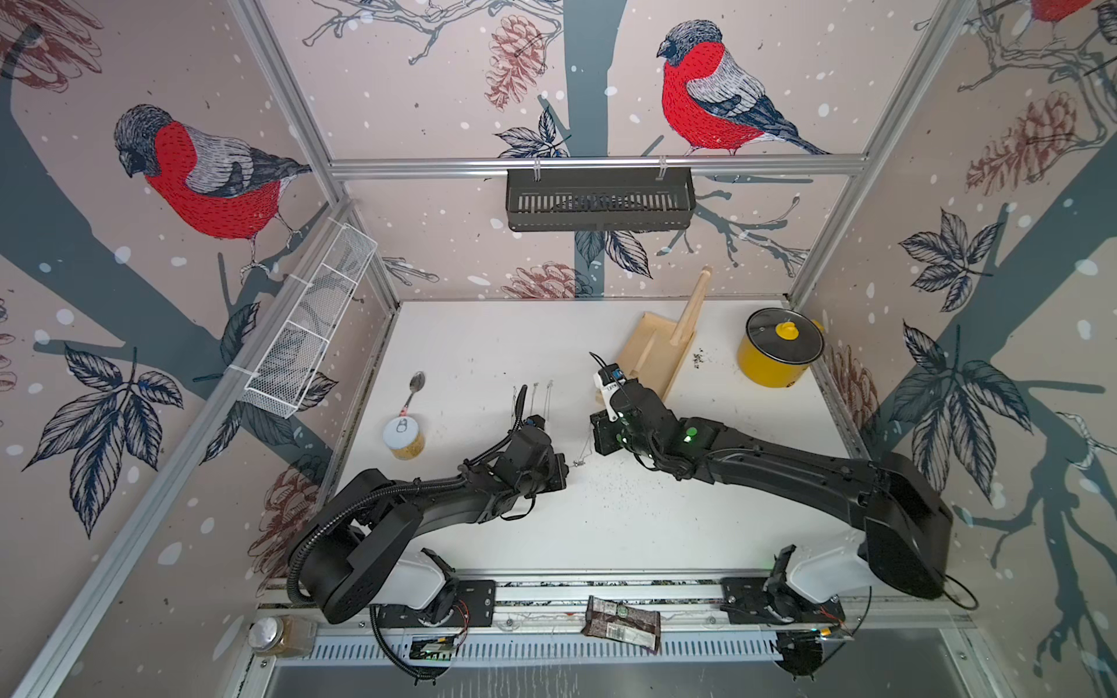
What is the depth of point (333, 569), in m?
0.428
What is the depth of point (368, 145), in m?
0.917
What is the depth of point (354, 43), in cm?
78.9
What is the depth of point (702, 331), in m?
1.160
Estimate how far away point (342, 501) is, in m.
0.467
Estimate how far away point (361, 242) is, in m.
0.940
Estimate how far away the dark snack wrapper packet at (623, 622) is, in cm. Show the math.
Endpoints: (585, 612), (661, 633)
Physical size ≈ 13.2 cm
Apparent size = √((661 − 585)² + (633 − 612)²) = 79 px
Focal length ≈ 420 px
Distance = focal length × physical size ÷ apparent size = 420 × 13.2 ÷ 79 = 70.2 cm
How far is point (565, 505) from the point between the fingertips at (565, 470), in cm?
7.0
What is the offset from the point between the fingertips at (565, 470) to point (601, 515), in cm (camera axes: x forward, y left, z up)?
-4.5, -7.2, -7.7
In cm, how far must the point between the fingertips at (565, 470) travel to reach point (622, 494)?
12.7
